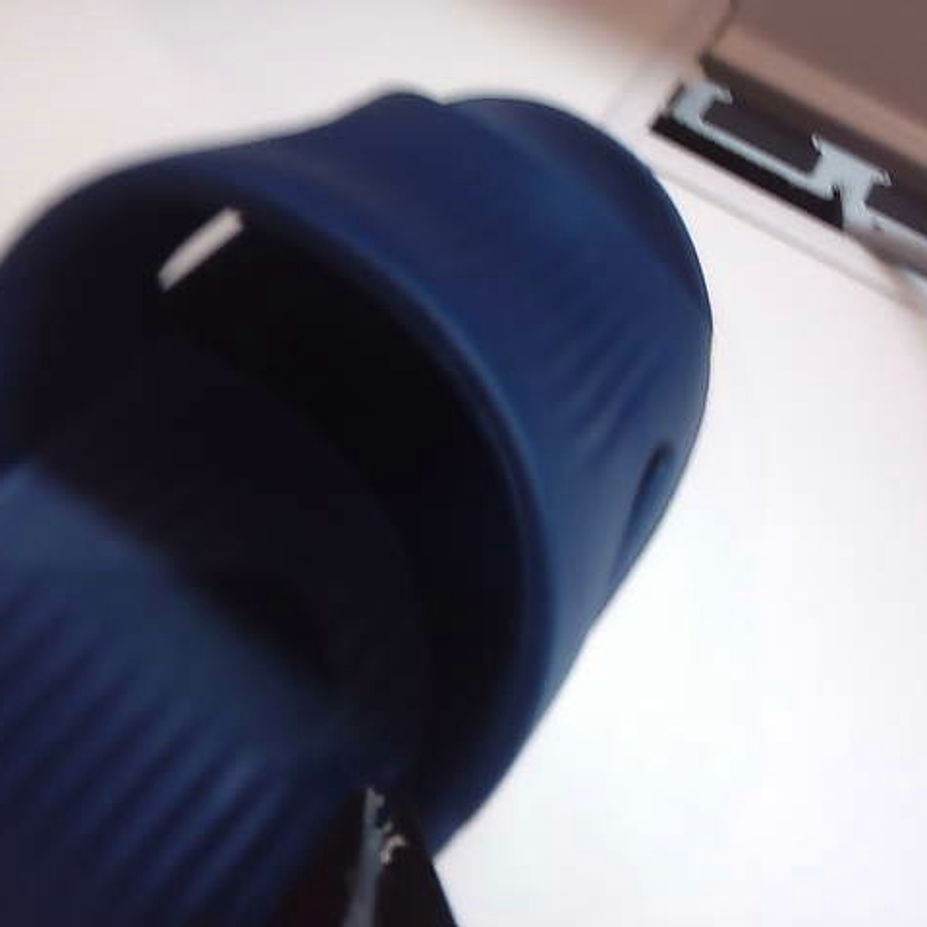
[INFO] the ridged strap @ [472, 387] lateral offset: 9 mm right
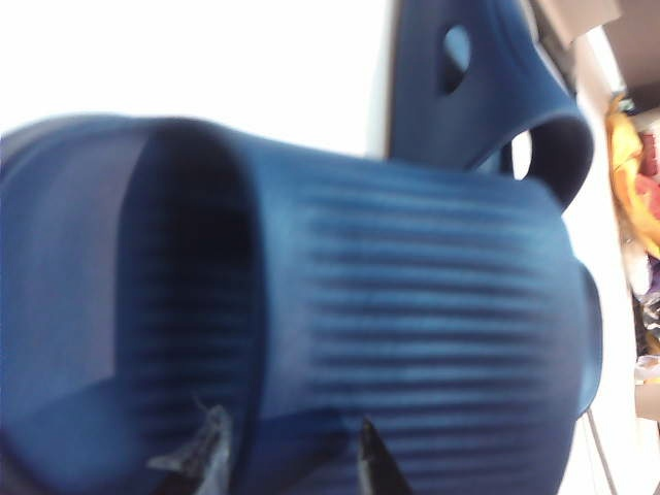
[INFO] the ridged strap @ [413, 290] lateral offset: 27 mm right
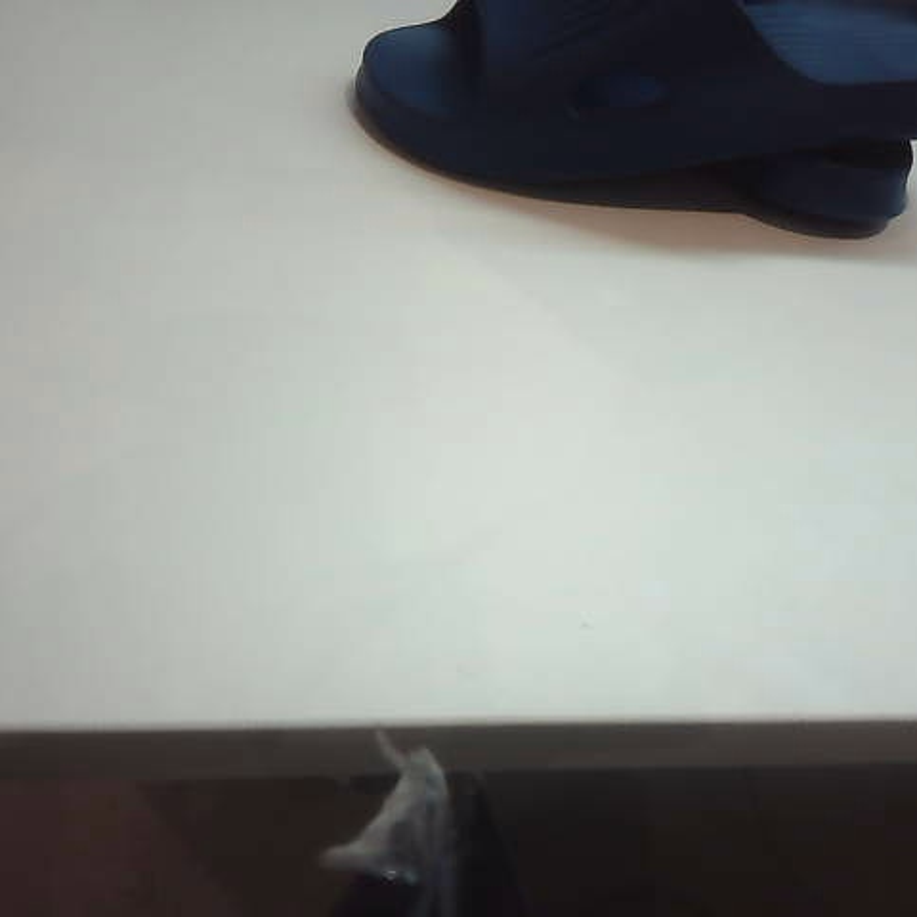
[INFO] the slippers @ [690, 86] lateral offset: 67 mm right
